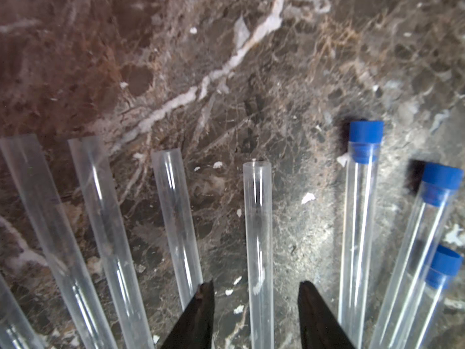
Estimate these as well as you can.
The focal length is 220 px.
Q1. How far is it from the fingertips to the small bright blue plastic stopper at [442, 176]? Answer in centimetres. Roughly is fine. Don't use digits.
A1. eleven centimetres

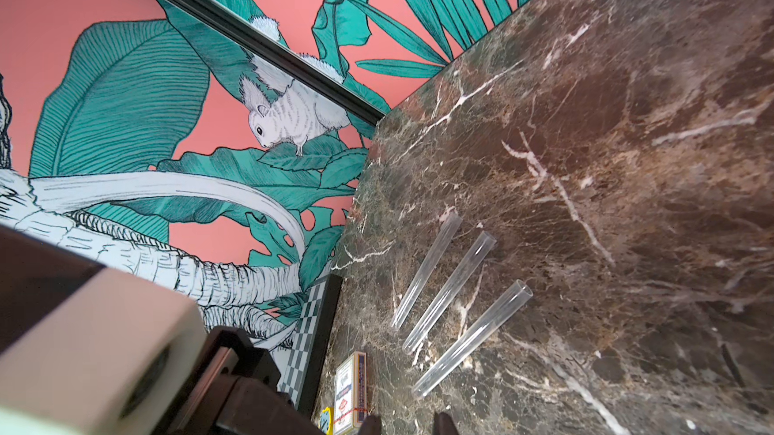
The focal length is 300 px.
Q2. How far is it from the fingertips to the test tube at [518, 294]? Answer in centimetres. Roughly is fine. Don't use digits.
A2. fifteen centimetres

